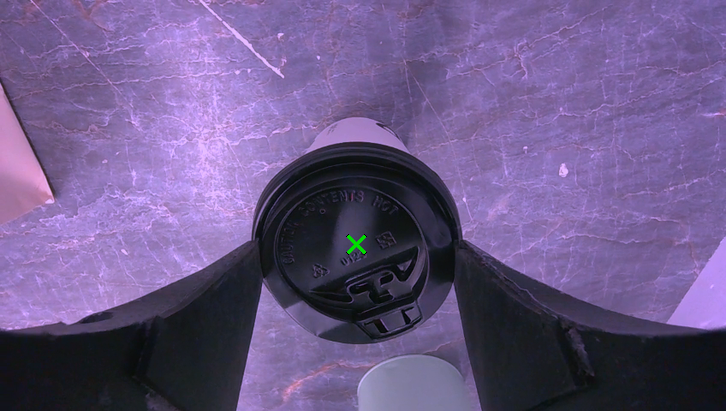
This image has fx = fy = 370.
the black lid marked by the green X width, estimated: 3 inches
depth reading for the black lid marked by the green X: 6 inches
